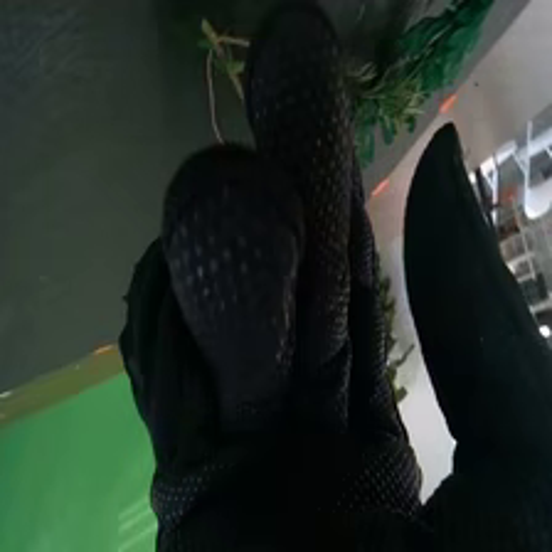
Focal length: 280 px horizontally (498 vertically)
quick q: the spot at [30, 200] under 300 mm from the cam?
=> Yes
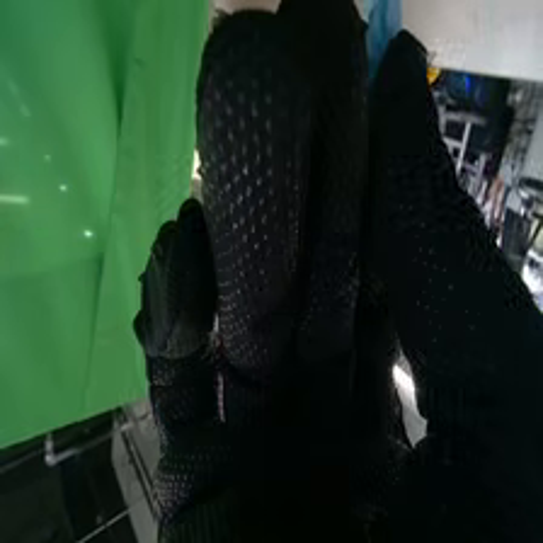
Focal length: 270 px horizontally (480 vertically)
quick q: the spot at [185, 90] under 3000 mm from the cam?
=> Yes
